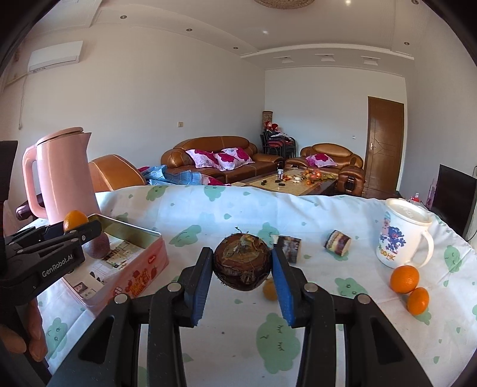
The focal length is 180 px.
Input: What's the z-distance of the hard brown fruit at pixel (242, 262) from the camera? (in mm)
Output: 108
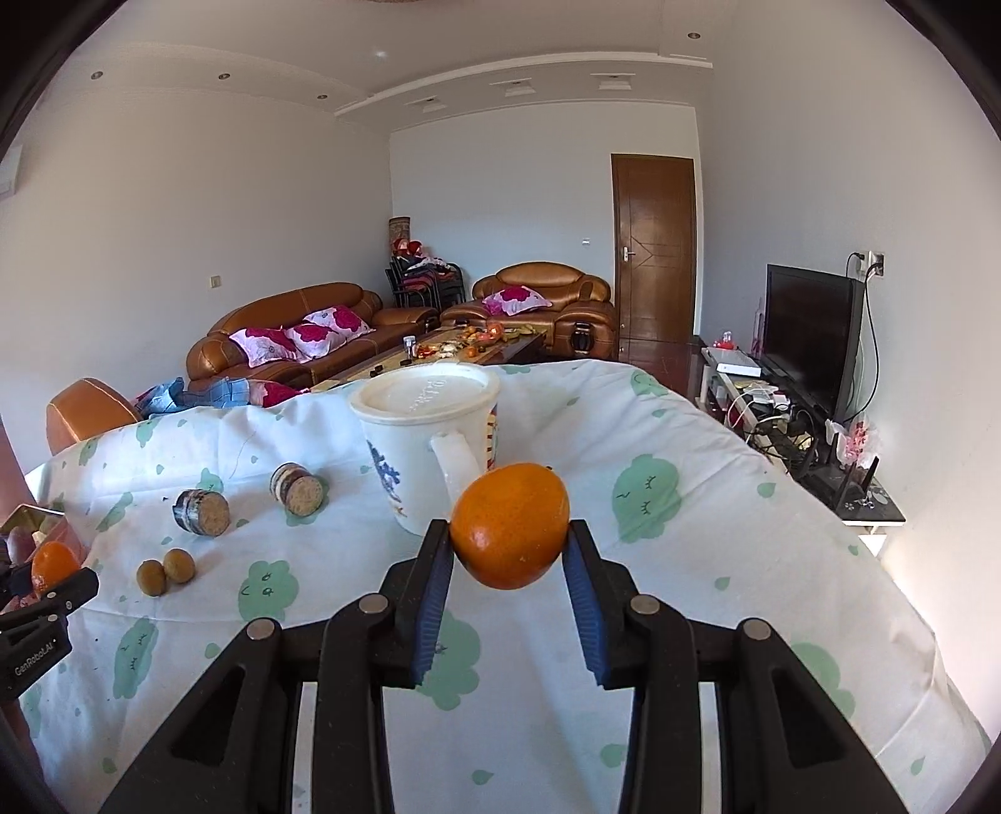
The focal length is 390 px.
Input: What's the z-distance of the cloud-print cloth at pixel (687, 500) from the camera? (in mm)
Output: 201
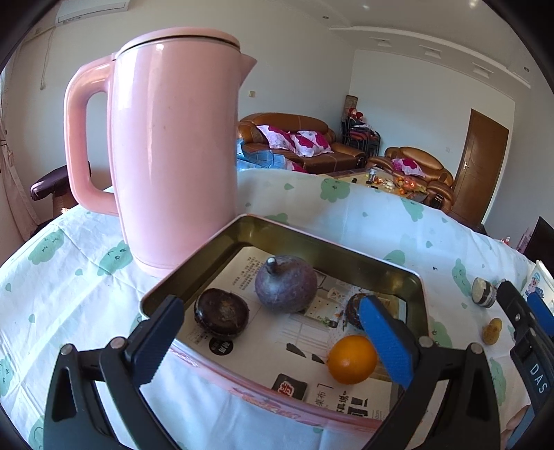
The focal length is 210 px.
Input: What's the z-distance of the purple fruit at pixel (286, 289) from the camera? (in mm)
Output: 154
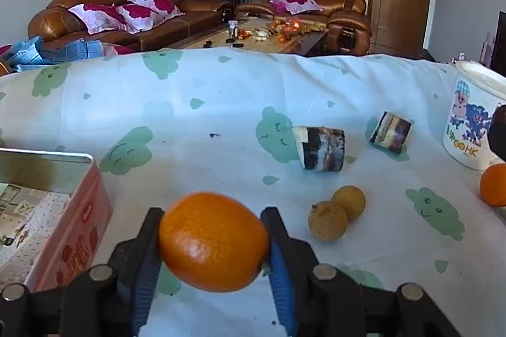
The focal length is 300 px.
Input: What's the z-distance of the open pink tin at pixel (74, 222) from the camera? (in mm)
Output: 157
